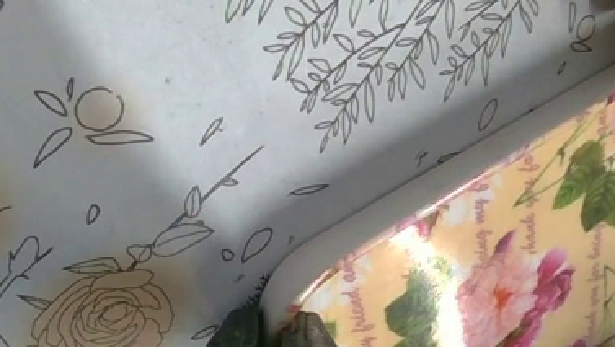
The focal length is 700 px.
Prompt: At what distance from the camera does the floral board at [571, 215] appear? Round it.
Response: Roughly 18 centimetres.

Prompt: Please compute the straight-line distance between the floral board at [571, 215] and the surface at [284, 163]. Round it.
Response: About 9 centimetres.

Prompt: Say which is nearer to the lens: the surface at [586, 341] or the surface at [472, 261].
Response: The nearer one is the surface at [472, 261].

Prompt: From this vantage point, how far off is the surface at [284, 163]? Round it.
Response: That's 14 centimetres.

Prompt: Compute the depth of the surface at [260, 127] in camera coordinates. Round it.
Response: Maybe 13 centimetres.

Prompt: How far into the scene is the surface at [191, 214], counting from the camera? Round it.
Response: Estimated at 13 centimetres.

